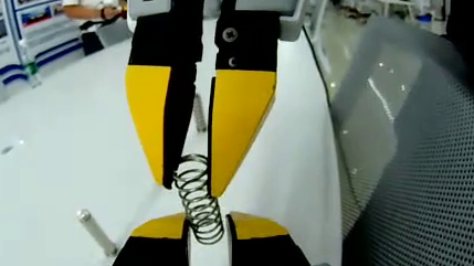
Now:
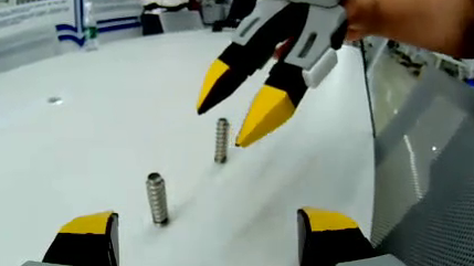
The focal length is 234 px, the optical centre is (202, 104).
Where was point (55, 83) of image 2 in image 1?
[6, 131]
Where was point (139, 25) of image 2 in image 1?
[80, 47]
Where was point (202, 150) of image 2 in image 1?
[145, 167]
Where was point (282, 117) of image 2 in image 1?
moved
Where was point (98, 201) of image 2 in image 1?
[58, 245]
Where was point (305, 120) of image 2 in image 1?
hidden
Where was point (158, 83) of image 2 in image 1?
[99, 104]
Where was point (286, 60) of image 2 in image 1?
moved
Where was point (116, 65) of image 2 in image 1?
[59, 96]
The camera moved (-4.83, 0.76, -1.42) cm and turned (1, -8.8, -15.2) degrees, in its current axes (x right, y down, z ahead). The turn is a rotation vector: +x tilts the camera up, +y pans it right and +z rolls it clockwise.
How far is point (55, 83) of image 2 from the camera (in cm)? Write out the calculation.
Match in image 1: (6, 131)
Lens distortion: too large to triangulate
Depth by eye ≈ 56.2 cm
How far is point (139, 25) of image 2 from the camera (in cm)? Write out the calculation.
Match in image 1: (80, 47)
Lens distortion: too large to triangulate
Depth by eye ≈ 264.4 cm
